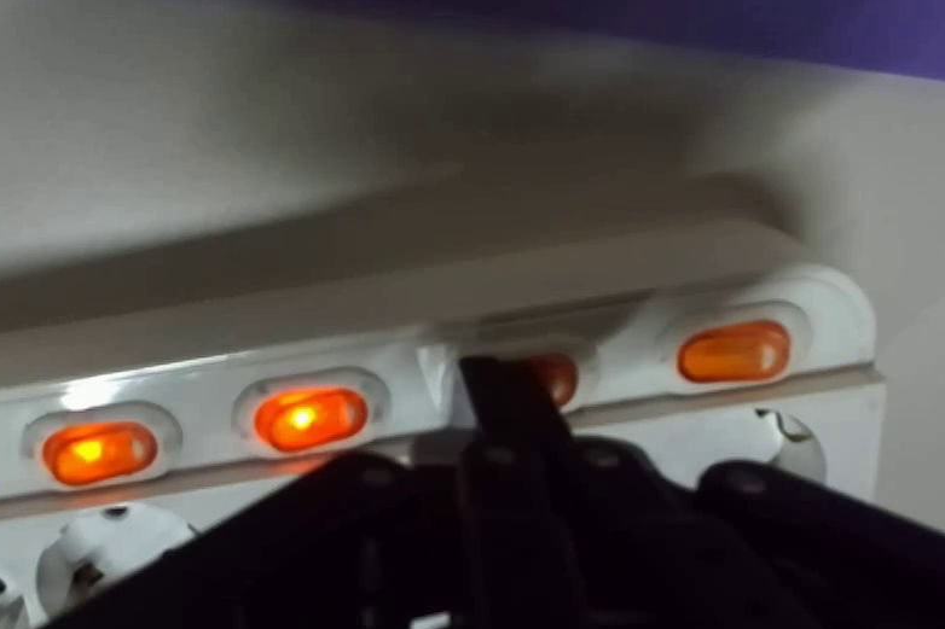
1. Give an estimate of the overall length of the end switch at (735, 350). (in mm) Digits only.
23
